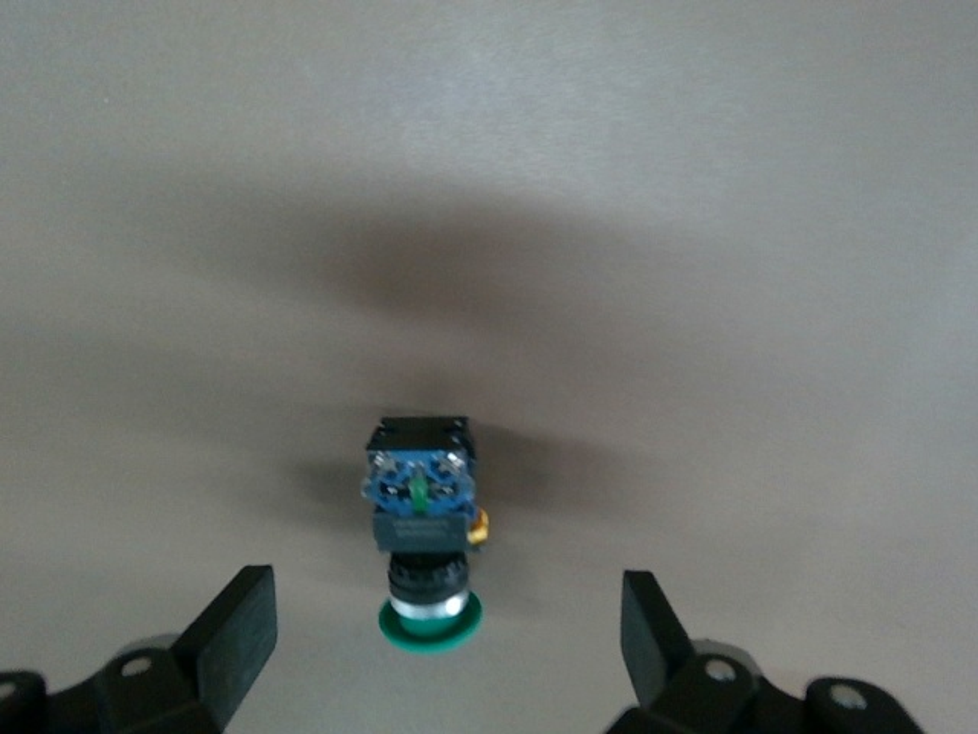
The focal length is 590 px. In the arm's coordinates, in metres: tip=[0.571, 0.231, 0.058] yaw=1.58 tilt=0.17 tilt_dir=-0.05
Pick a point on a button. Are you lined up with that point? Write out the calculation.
Button: pixel (420, 513)
Spot straight below the gripper: (460, 517)
Error right in the picture ≈ -0.013 m
Error up in the picture ≈ 0.002 m
Picture right, in the arm's axes = (cos(yaw), sin(yaw)) = (cos(1.58), sin(1.58)) = (-0.009, 1.000)
Picture up, in the arm's axes = (-sin(yaw), cos(yaw)) = (-1.000, -0.009)
Move = error right · picture right + error up · picture up = -0.013 · (-0.009, 1.000) + 0.002 · (-1.000, -0.009) = (-0.002, -0.013) m
New position = tip + move = (0.571, 0.231) + (-0.002, -0.013) = (0.569, 0.218) m
Distance to move = √((-0.002)² + (-0.013)²) = 0.013 m
Lined up (within 0.02 m)? 0.013 < 0.02, so yes
